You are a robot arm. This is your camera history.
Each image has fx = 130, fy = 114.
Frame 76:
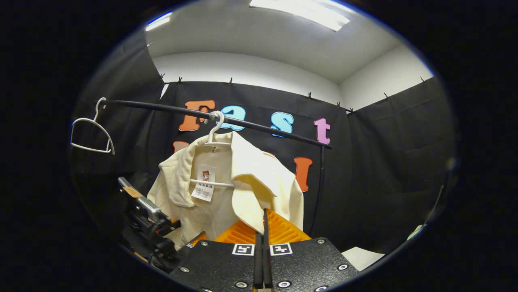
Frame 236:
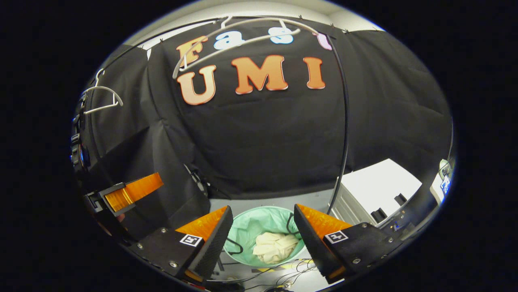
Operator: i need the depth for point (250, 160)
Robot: 41.1 inches
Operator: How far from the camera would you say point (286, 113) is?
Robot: 35.2 inches
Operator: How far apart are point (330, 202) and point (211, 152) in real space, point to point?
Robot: 39.4 inches
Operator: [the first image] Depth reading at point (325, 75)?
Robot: 72.2 inches
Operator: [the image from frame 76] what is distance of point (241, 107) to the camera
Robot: 40.8 inches
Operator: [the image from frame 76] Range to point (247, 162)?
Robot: 6.9 inches
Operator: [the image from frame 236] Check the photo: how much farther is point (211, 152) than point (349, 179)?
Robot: 17.8 inches
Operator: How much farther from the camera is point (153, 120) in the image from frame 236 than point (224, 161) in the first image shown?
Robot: 17.0 inches
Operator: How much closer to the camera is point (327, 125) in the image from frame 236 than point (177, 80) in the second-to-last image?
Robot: 7.2 inches
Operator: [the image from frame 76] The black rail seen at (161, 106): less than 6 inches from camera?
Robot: No
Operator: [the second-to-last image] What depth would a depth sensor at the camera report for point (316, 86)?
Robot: 68.1 inches
